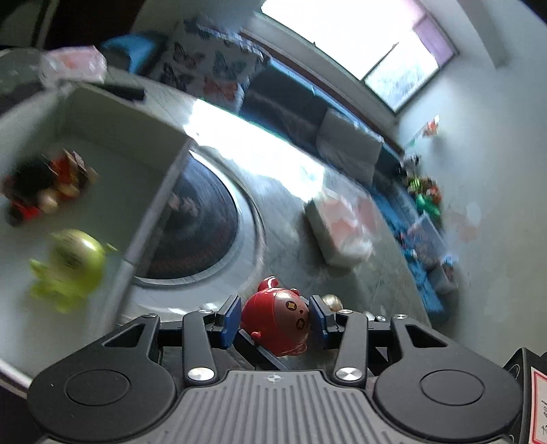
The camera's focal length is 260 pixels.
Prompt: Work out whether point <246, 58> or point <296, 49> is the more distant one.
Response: Point <296, 49>

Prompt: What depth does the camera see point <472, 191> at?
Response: About 1.64 m

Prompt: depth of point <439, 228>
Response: About 1.88 m

